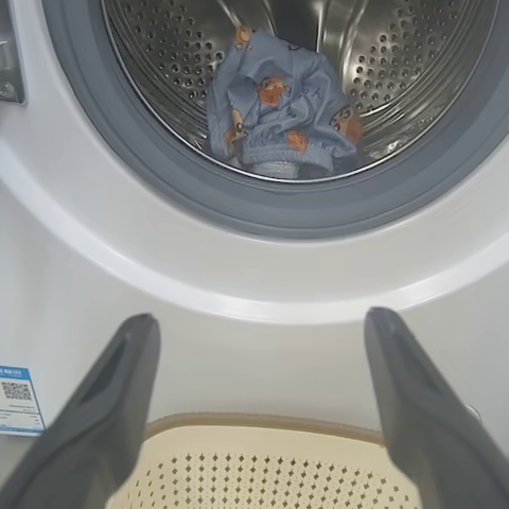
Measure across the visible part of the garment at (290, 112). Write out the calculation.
Actual size ≈ 15.0 cm
Opposite edges: (210, 85), (358, 136)
Apparent size = √((358 − 210)² + (136 − 85)²) = 157 px
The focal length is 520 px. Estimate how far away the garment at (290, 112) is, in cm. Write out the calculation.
Depth = focal length × actual size / apparent size = 520 × 15.0 / 157 = 49.7 cm
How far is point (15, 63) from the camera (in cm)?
32.7
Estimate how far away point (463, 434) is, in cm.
6.8
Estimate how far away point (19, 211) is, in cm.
37.3
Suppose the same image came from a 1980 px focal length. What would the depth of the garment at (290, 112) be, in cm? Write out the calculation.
Depth = focal length × actual size / apparent size = 1980 × 15.0 / 157 = 189.2 cm
